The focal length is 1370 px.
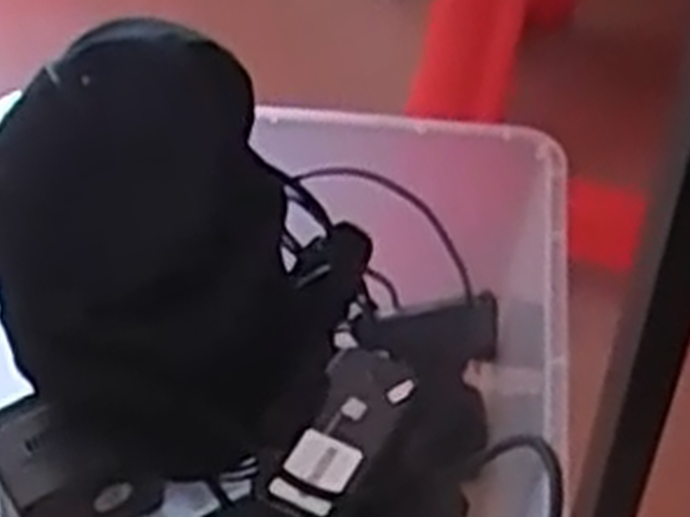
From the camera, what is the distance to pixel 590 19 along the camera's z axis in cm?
141.9

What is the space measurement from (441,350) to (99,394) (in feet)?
0.64

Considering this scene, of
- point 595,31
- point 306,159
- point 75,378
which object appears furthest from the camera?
point 595,31

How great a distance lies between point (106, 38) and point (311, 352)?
0.618 ft

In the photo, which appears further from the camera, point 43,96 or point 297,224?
point 297,224

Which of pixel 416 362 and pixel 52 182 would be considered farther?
pixel 416 362

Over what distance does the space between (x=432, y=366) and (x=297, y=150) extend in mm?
137

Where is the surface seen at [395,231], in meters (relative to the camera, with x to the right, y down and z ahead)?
(0.027, -0.015, 0.749)

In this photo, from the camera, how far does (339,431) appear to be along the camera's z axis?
2.230ft

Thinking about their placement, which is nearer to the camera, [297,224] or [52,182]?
[52,182]

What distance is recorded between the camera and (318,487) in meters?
0.65

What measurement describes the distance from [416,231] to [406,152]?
52 millimetres

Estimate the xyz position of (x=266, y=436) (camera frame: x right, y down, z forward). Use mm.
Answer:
(-39, 88, 682)

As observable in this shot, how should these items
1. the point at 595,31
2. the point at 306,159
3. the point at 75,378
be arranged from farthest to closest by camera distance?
the point at 595,31 > the point at 306,159 > the point at 75,378

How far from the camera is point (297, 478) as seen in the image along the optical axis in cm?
65.0

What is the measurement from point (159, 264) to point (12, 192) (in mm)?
80

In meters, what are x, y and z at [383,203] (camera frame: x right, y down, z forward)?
(0.021, -0.030, 0.740)

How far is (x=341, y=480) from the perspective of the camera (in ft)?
2.17

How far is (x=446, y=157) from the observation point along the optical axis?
72.0 cm

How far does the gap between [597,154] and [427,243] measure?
0.78m

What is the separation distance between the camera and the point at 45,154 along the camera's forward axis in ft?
2.18

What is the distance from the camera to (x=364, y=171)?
28.65 inches

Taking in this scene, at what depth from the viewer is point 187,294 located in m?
0.67
